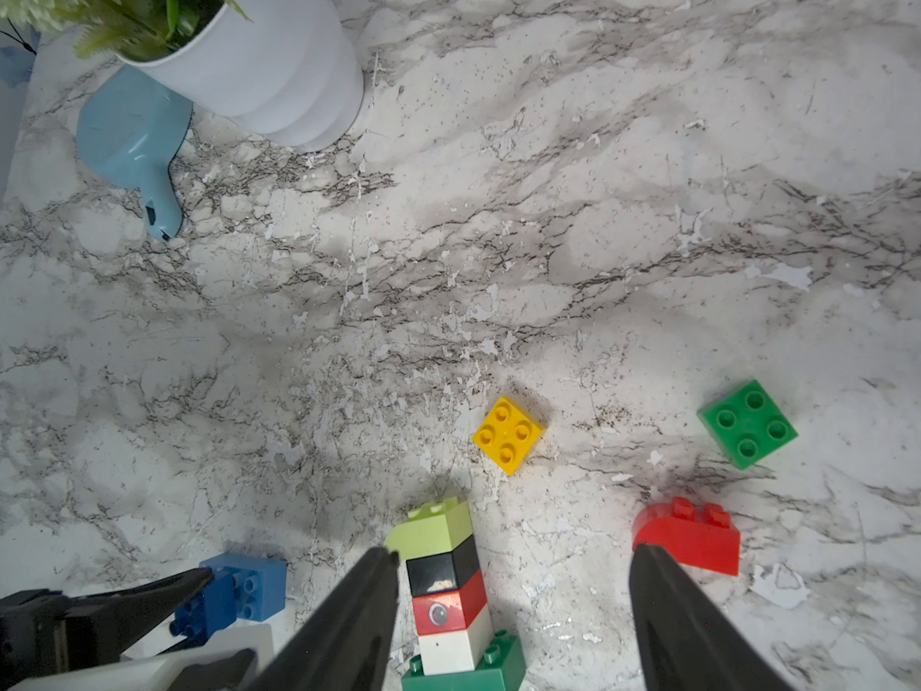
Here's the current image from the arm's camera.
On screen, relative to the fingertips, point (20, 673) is lower.
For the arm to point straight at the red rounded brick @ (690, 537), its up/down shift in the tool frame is 74 millimeters down.
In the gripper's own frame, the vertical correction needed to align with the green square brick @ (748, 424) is 33 millimeters down.
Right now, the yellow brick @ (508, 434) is 141 millimeters from the gripper tips.
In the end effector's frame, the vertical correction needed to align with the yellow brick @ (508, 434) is 60 millimeters down.
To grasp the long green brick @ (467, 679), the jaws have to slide left.
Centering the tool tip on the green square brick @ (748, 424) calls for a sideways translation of 123 millimeters to the right.
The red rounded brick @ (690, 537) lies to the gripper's right.
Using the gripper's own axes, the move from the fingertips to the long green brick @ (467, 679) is 21 millimeters to the left, 155 millimeters down and 53 millimeters forward.
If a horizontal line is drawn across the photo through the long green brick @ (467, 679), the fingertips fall above it.
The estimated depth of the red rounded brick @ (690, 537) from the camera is 192 millimeters.
